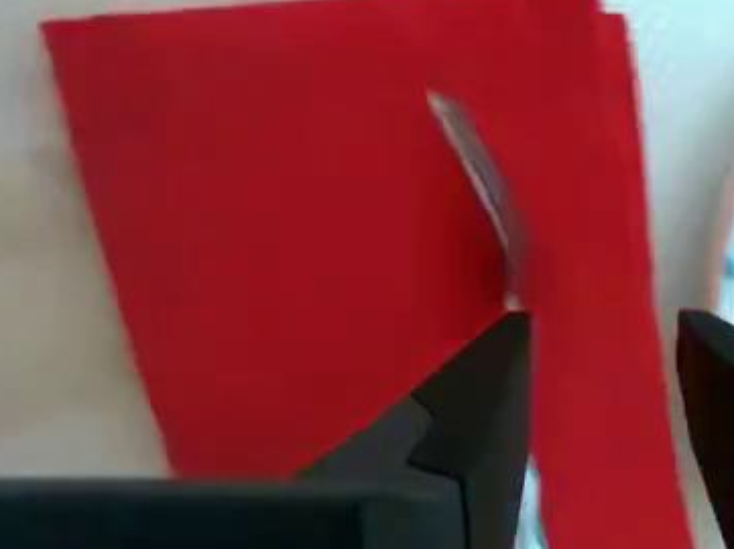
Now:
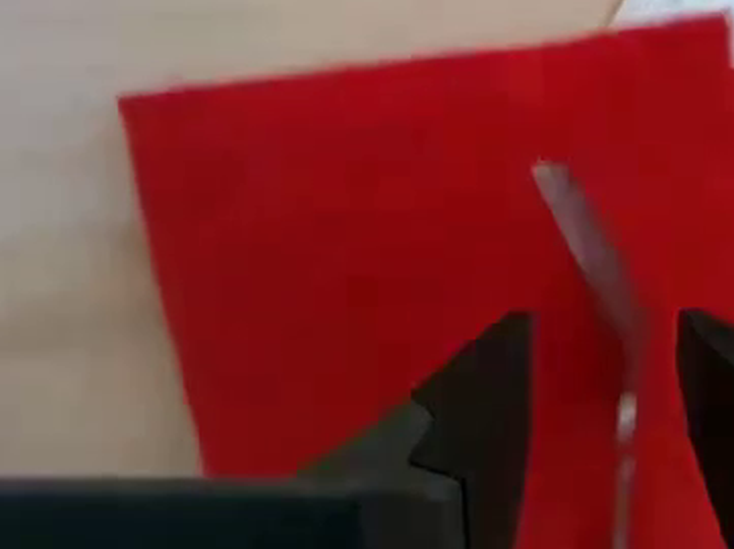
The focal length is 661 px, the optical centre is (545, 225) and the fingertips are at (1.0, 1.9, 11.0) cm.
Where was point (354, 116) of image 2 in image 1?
[266, 49]
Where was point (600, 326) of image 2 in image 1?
[486, 236]
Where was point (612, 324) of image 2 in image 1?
[500, 239]
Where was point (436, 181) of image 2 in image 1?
[340, 111]
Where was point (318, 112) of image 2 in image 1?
[232, 44]
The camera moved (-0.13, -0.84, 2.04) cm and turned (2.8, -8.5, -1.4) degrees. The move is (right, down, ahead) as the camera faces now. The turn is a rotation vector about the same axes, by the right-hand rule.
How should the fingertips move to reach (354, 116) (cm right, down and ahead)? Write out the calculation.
Match in image 1: (266, 49)
Lens distortion: small, but there's too little parallax to triangulate reliably
Depth by eye ≈ 11.1 cm
Right of the camera = (x - centre x) · depth / focal length = (354 - 545) · 11.1 / 661 = -3.2 cm
Down from the camera = (y - centre y) · depth / focal length = (116 - 225) · 11.1 / 661 = -1.8 cm
Offset = (right, down, depth) - fingertips = (-3.2, -1.8, 11.1) - (1.0, 1.9, 11.0) = (-4.2, -3.7, 0.1) cm
Between the fingers? no
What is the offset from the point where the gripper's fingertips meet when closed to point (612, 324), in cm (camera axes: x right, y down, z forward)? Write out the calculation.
Match in image 1: (500, 239)
Lens distortion: small
Without the rotation = (500, 239) rotated by (-2.8, 8.5, 1.4) degrees = (598, 272)
Parallax in y = 272 - 324 = -52 px
Pixels from centre = 272 - 225 = 47 px
Depth = (focal length · move down - pixels from centre · move ahead) / parallax = (661 · (-0.84) - 47 · 2.04) / (-52) = (-555.24 - 95.88) / (-52) = -651.12 / (-52) = 12.5 cm
Right of the camera = (x - centre x) · depth / focal length = (612 - 545) · 12.5 / 661 = 1.3 cm
Down from the camera = (y - centre y) · depth / focal length = (324 - 225) · 12.5 / 661 = 1.9 cm
Offset = (right, down, depth) - fingertips = (1.3, 1.9, 12.5) - (1.0, 1.9, 11.0) = (0.3, 0.0, 1.5) cm
Between the fingers? maybe
